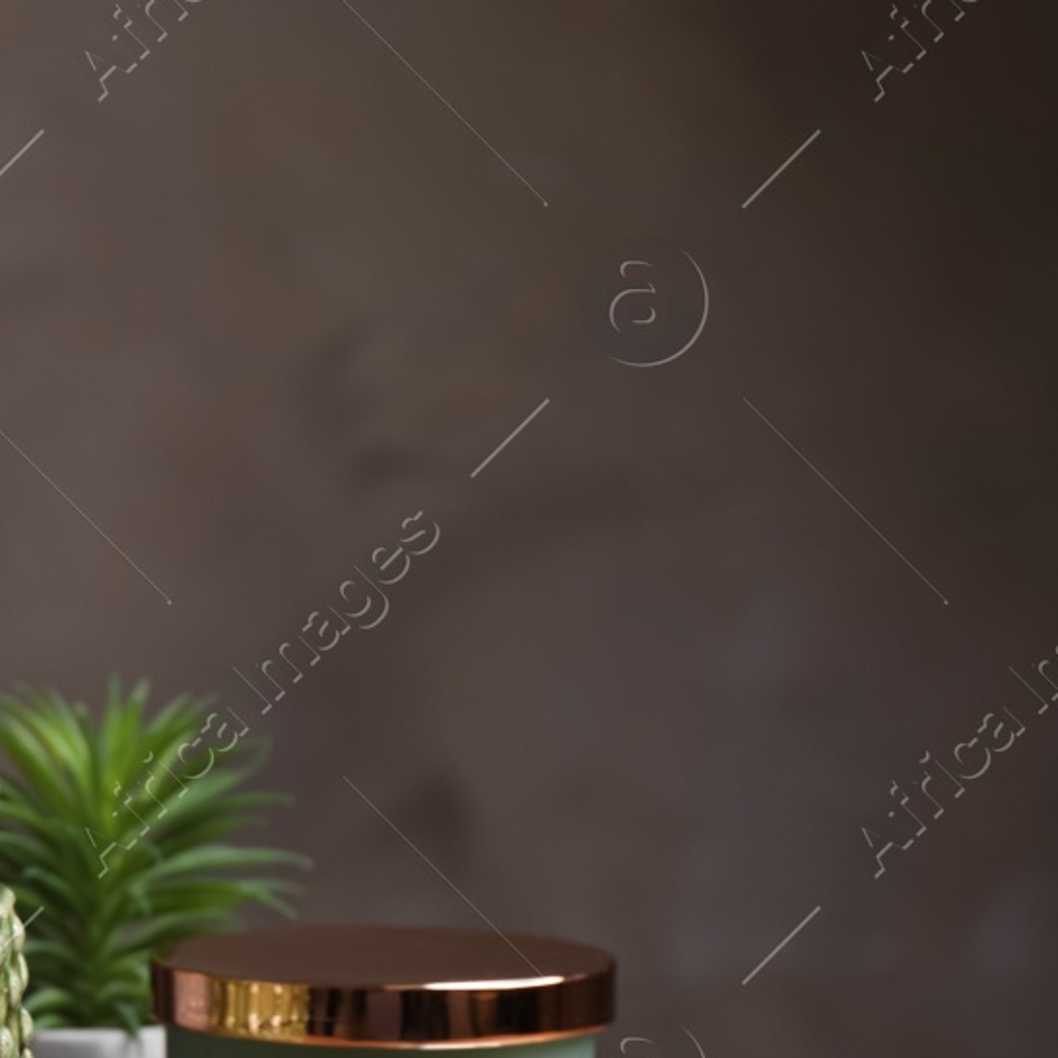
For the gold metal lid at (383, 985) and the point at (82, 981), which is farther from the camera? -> the point at (82, 981)
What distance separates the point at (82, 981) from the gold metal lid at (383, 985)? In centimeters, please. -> around 11.8 cm
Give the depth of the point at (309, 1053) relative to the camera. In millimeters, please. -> around 693 mm
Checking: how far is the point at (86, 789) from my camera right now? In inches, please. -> around 31.4 in
